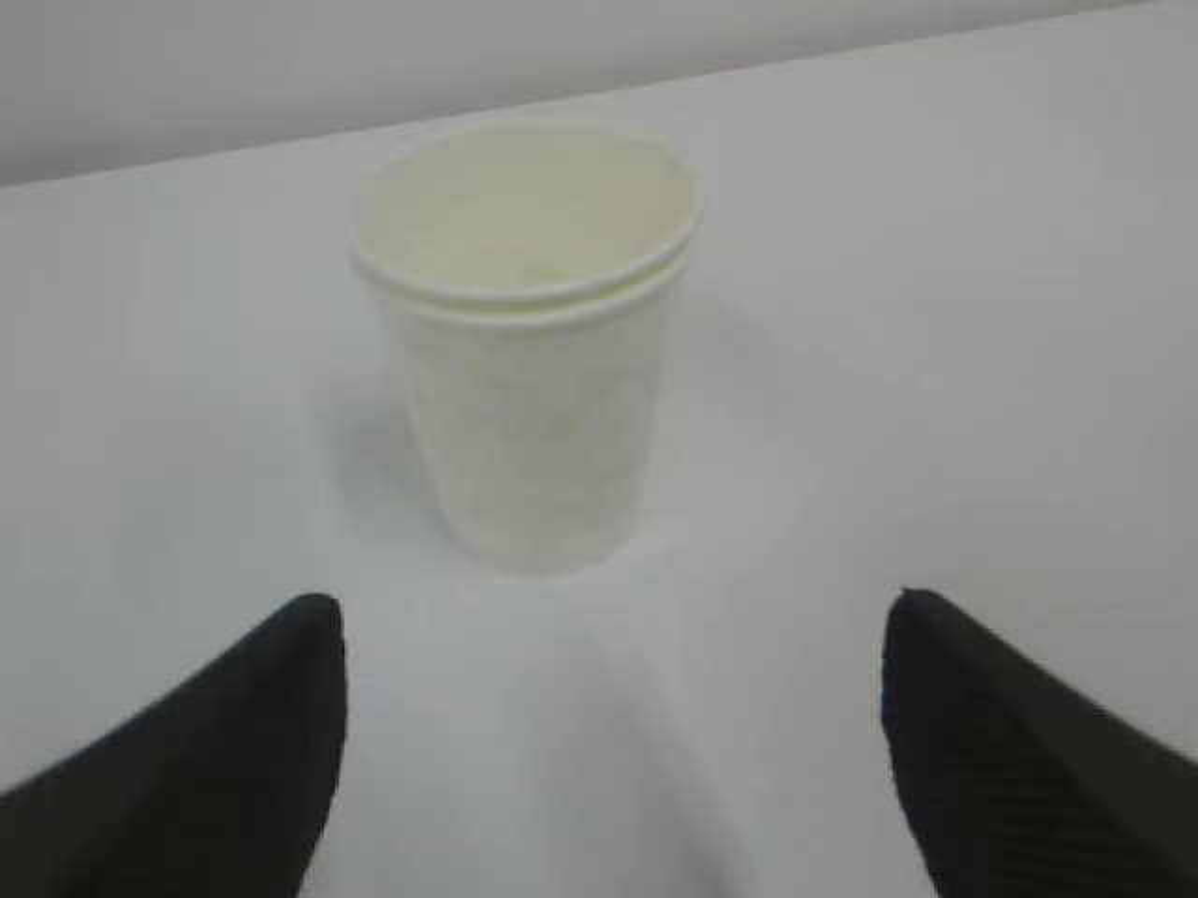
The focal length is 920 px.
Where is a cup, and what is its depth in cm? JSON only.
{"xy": [547, 354], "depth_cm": 16.9}
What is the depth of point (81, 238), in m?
0.347
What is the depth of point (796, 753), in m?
0.195
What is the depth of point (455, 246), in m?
0.201
